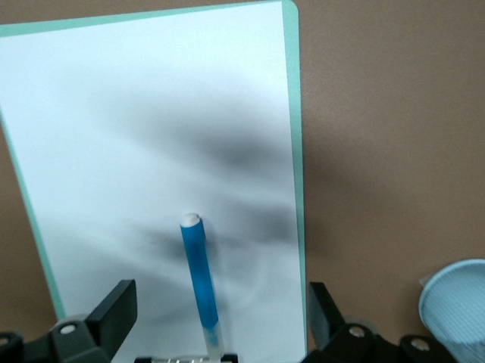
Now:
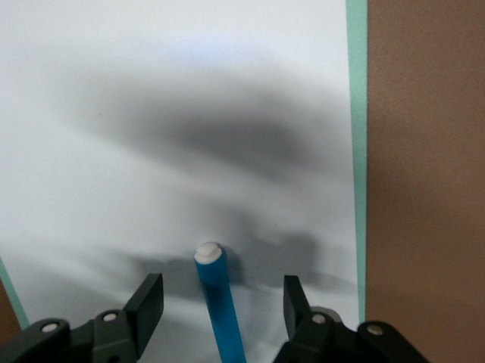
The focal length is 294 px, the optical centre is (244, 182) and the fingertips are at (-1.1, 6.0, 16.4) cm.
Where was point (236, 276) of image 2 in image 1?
[210, 239]
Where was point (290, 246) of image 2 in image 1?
[250, 217]
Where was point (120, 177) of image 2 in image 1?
[130, 165]
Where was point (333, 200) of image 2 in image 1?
[279, 179]
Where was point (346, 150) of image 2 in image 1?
[287, 143]
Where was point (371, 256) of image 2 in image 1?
[308, 218]
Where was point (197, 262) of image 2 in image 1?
[181, 226]
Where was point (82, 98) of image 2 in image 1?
[107, 108]
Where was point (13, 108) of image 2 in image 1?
[58, 112]
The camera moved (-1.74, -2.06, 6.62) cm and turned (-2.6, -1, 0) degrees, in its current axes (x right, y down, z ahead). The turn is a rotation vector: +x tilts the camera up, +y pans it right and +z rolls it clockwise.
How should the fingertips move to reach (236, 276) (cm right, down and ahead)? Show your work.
In image 1: (210, 239)
Lens distortion: small
Corrected for the turn = (210, 239) rotated by (2.6, 1, 0) degrees = (215, 225)
Disparity in y = 225 − 276 = -51 px
Pixels from centre = 225 − 182 = 43 px
Depth = (focal length × move down − pixels from centre × move ahead) / disparity = (294 × (-2.06) − 43 × 6.62) / (-51) = (-605.64 − 284.66) / (-51) = -890.3 / (-51) = 17.5 cm
Right of the camera = (x − centre x) × depth / focal length = (236 − 244) × 17.5 / 294 = -0.5 cm
Down from the camera = (y − centre y) × depth / focal length = (276 − 182) × 17.5 / 294 = 5.6 cm
Offset = (right, down, depth) − fingertips = (-0.5, 5.6, 17.5) − (-1.1, 6.0, 16.4) = (0.6, -0.4, 1.1) cm
Between the fingers? maybe
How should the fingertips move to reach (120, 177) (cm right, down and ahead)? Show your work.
In image 1: (130, 165)
Lens distortion: small
Corrected for the turn = (130, 165) rotated by (2.6, 1, 0) degrees = (135, 152)
Disparity in y = 152 − 177 = -25 px
Pixels from centre = 152 − 182 = -30 px
Depth = (focal length × move down − pixels from centre × move ahead) / disparity = (294 × (-2.06) − (-30) × 6.62) / (-25) = (-605.64 − (-198.6)) / (-25) = -407.04 / (-25) = 16.3 cm
Right of the camera = (x − centre x) × depth / focal length = (120 − 244) × 16.3 / 294 = -6.9 cm
Down from the camera = (y − centre y) × depth / focal length = (177 − 182) × 16.3 / 294 = -0.3 cm
Offset = (right, down, depth) − fingertips = (-6.9, -0.3, 16.3) − (-1.1, 6.0, 16.4) = (-5.8, -6.3, -0.1) cm
Between the fingers? no
